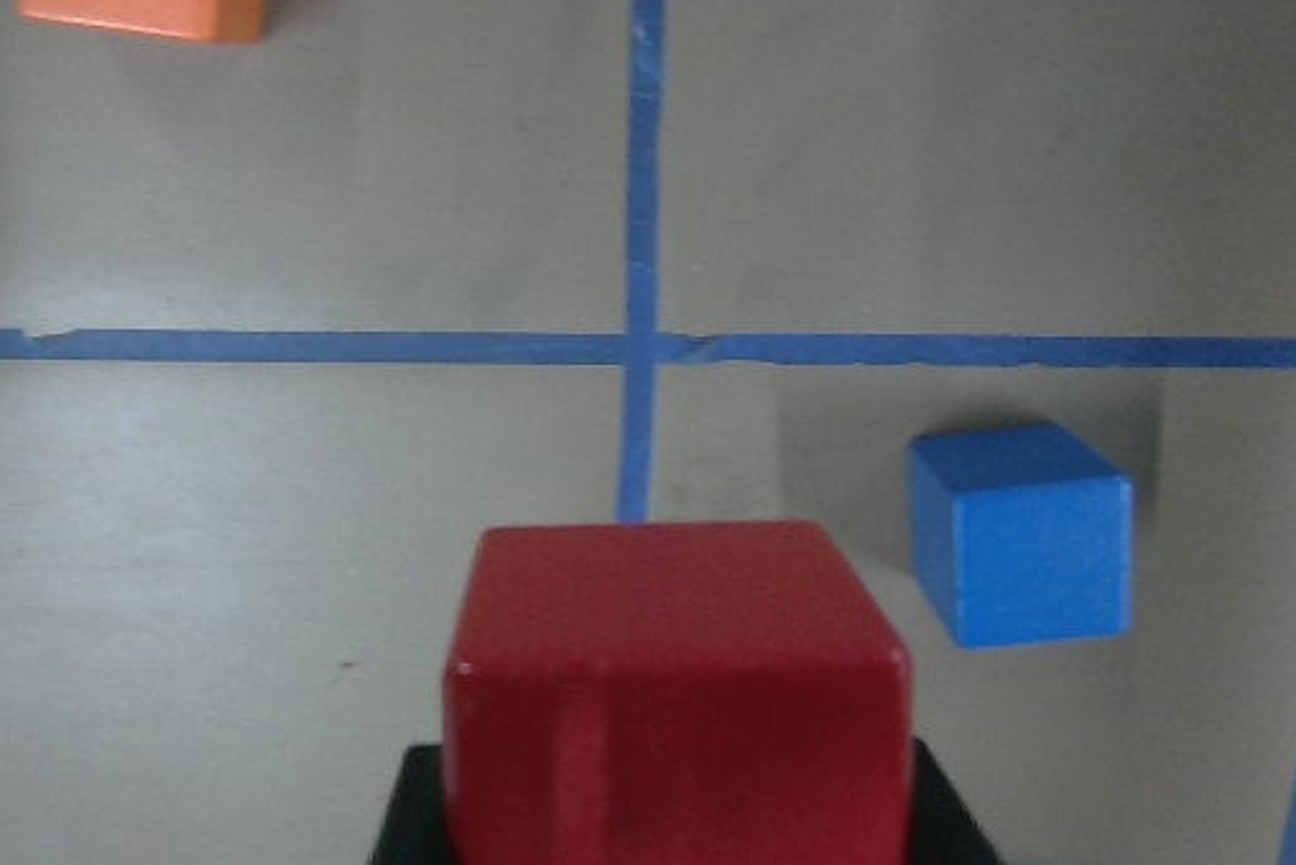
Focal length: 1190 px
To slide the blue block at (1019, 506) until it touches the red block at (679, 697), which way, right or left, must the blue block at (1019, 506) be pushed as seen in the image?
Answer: left
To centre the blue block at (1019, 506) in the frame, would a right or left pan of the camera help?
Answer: right
